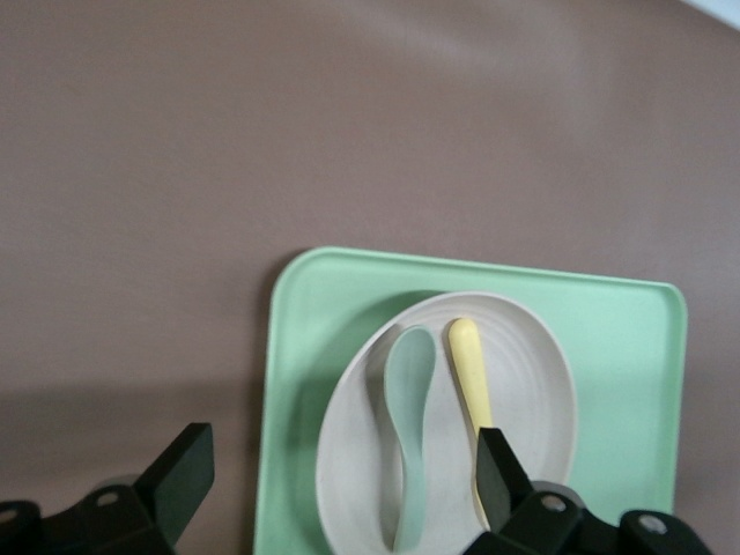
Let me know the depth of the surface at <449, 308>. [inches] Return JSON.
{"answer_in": 11.2}
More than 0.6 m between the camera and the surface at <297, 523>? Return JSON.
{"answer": false}
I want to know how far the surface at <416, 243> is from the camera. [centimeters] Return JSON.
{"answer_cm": 29.0}
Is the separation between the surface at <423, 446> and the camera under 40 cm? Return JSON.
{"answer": true}
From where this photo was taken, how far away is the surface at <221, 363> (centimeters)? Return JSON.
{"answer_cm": 24.0}
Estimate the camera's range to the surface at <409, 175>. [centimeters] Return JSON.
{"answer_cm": 28.6}
